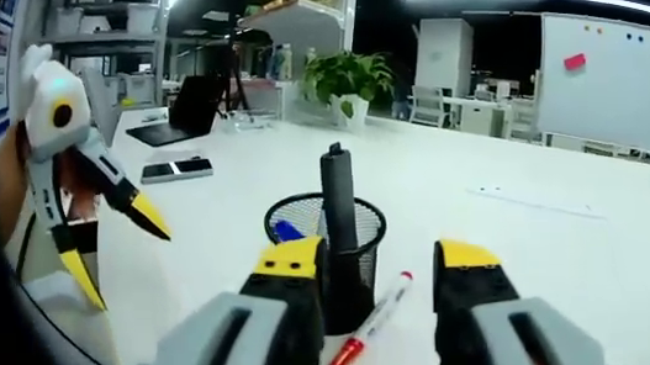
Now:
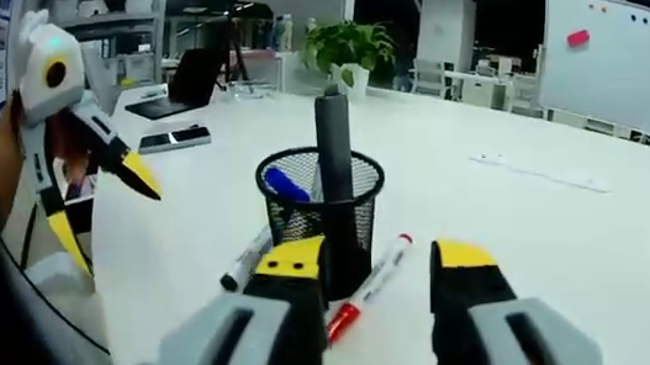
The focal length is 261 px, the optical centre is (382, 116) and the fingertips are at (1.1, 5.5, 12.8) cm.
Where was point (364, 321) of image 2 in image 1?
[368, 354]
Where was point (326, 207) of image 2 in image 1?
[332, 256]
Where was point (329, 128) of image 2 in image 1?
[335, 185]
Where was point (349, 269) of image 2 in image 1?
[354, 307]
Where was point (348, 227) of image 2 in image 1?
[353, 272]
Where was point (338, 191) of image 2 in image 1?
[343, 242]
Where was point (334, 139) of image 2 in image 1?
[339, 195]
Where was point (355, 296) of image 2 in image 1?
[360, 331]
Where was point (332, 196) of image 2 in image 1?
[337, 246]
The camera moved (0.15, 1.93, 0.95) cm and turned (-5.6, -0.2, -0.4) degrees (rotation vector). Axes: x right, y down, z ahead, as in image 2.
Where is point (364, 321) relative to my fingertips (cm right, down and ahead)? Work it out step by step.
Same point in image 1: (368, 354)
Lens distortion: too large to triangulate
Depth by eye ≈ 14.2 cm
Right of the camera ≈ -1.3 cm
Down from the camera ≈ 14.6 cm
Offset = (right, down, depth) - fingertips = (-1.3, 14.6, 14.2) - (1.1, 5.5, 12.8) = (-2.4, 9.1, 1.4) cm
Is that point where the fingertips would close? no
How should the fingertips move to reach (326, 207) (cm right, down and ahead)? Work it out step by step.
Same point in image 1: (332, 256)
Lens distortion: too large to triangulate
Depth by eye ≈ 13.4 cm
Right of the camera ≈ -3.1 cm
Down from the camera ≈ 5.0 cm
Offset = (right, down, depth) - fingertips = (-3.1, 5.0, 13.4) - (1.1, 5.5, 12.8) = (-4.2, -0.5, 0.6) cm
Is that point where the fingertips would close? maybe
